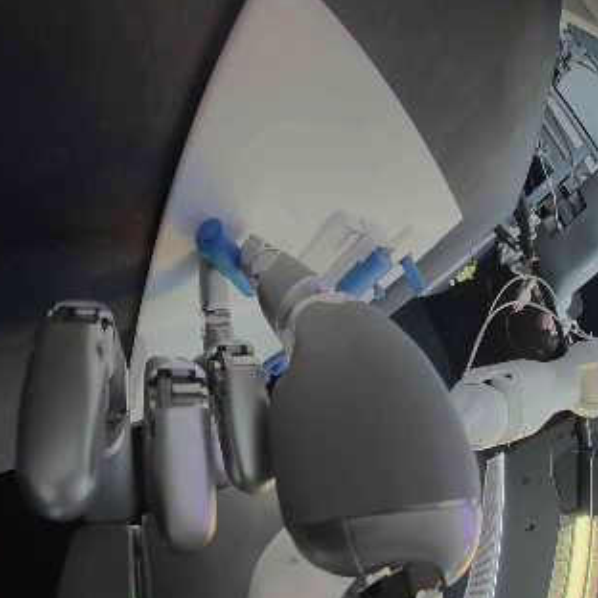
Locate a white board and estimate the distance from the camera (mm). (x=319, y=121), 102 mm
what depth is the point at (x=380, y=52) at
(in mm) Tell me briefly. That's 89 mm.
